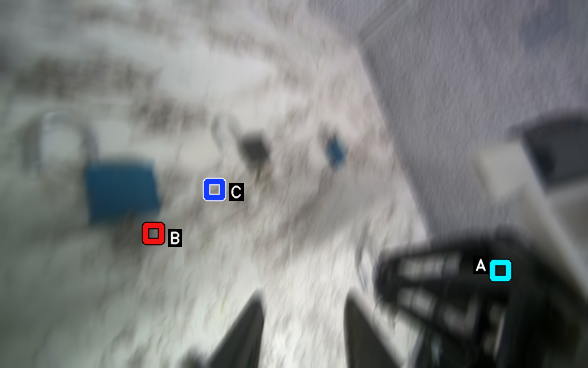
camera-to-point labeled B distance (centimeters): 15.5
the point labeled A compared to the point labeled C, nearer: point labeled A
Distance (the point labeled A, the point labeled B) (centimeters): 23.7
